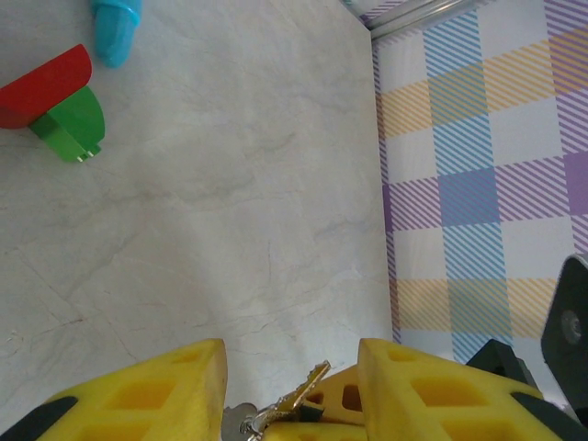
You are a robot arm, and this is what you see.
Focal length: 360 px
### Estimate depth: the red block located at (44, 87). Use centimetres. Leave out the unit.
19.8

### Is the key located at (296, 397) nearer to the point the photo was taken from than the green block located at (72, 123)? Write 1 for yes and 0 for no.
1

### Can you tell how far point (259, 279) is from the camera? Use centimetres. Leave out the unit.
36.2

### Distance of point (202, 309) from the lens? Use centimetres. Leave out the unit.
30.5

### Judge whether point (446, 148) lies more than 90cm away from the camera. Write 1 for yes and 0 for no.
0

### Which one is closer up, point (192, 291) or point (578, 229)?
point (192, 291)

